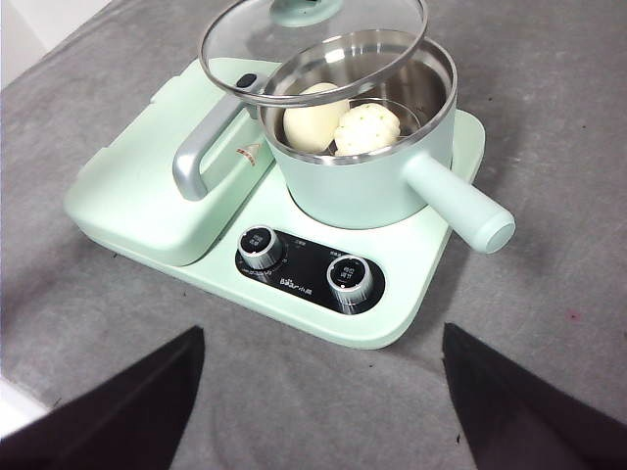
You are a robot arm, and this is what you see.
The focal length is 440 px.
- How much does the wrist need to advance for the fingertips to be even with the mint-green griddle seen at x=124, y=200, in centimeters? Just the number.
= 28.7
- How far must the arm move sideways so the gripper is aligned with the mint-green griddle, in centimeters? Just the number. Count right as positive.
= -18.0
